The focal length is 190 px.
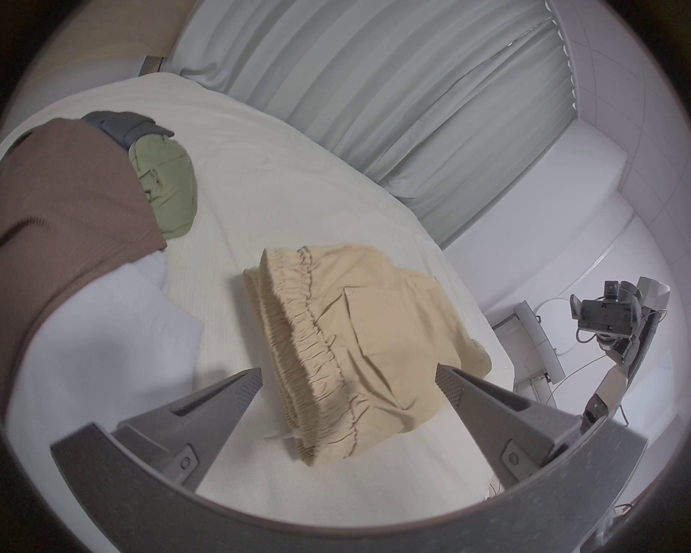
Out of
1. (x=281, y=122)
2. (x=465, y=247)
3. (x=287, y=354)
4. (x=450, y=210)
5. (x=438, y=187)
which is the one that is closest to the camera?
(x=287, y=354)

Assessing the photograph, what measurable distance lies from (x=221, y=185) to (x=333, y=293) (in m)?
0.218

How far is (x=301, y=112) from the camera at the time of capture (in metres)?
0.795

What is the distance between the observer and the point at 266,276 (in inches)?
4.72

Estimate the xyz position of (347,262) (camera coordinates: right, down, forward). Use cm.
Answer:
(0.3, -1.4, 18.3)

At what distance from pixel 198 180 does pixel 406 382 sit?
0.339m

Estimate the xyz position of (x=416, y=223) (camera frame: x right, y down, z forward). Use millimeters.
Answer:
(489, -369, 1218)

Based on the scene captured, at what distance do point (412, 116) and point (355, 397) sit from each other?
143.9 cm

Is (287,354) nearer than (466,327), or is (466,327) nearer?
(287,354)

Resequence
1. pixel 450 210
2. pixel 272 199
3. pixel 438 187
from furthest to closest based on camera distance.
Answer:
pixel 450 210, pixel 438 187, pixel 272 199

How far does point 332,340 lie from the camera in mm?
131

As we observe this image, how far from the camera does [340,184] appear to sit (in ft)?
1.908

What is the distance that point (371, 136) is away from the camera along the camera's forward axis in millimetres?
1018

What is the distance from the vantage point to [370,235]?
0.436m

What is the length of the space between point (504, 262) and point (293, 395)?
2.358 m

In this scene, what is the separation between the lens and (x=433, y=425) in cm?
19.0

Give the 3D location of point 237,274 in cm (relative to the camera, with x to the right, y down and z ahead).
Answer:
(-10.1, -0.3, 16.2)

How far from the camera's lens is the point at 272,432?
0.100m

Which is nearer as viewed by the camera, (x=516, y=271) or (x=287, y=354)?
(x=287, y=354)

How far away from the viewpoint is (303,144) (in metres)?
0.687

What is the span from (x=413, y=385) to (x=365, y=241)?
0.968ft

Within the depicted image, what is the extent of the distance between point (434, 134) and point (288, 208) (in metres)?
1.365

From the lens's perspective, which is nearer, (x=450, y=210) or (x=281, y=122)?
(x=281, y=122)
